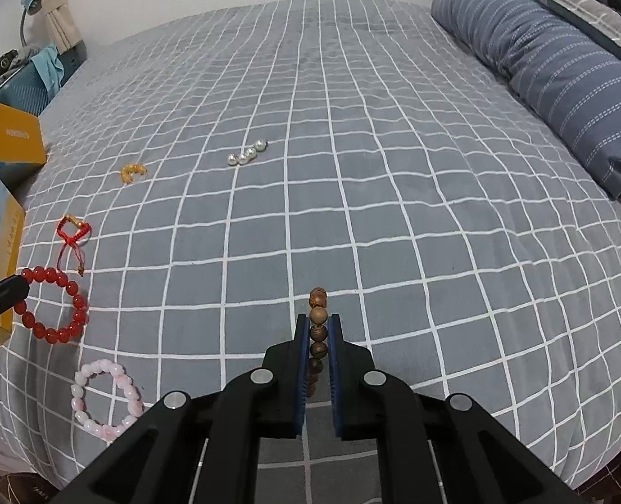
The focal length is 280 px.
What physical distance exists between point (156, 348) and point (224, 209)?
0.128 m

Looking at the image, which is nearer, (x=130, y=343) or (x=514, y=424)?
(x=514, y=424)

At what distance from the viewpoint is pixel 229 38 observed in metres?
0.590

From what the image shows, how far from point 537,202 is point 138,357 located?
15.69 inches

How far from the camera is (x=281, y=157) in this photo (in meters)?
0.266

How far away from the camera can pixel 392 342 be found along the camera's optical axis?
6.71 inches

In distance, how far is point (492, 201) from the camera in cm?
22.5

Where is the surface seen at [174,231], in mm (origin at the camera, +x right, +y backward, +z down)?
(-117, -219, -18)

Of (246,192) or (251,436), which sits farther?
(246,192)

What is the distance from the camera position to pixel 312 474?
0.122m

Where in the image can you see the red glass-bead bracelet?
[55,306]

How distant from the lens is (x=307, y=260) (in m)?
0.201

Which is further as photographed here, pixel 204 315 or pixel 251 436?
pixel 204 315

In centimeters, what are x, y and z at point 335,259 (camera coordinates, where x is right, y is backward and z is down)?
(1.8, -20.1, 0.5)

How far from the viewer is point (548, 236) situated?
0.663 feet

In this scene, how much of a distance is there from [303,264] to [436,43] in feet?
2.544

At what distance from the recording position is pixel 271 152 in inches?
10.67

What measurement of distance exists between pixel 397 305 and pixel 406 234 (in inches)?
2.37
